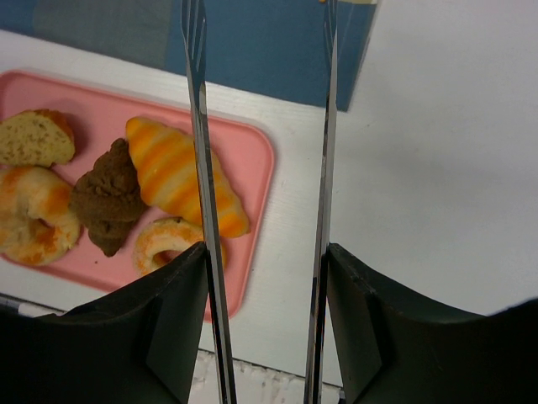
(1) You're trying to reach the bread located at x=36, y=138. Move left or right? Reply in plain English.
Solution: Relative to the end effector, the bread located at x=36, y=138 falls on the left.
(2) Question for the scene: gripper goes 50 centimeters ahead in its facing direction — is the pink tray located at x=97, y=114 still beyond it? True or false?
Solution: false
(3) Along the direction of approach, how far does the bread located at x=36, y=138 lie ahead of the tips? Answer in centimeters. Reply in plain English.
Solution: The along-axis distance from the fingertips to the bread located at x=36, y=138 works out to 17.7 centimeters.
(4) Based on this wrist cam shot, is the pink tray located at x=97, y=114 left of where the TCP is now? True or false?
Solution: true
